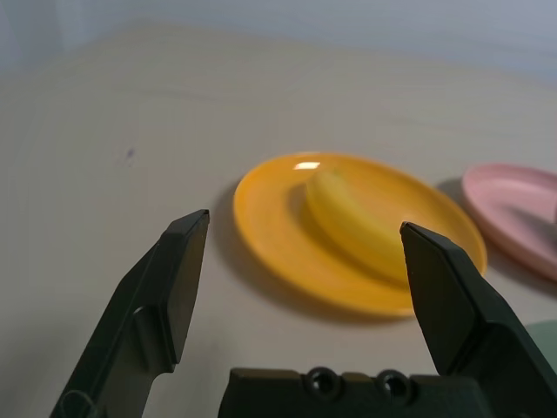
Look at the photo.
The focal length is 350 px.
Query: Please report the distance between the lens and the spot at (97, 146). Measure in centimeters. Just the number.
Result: 32.1
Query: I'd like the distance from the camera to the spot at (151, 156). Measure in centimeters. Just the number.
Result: 32.0
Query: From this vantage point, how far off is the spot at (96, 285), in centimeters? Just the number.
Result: 20.5
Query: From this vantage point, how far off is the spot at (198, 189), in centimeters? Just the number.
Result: 28.8
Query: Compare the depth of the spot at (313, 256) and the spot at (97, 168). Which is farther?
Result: spot at (97, 168)
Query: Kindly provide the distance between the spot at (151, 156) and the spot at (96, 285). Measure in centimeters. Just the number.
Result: 15.0
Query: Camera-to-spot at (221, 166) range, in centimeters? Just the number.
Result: 32.1
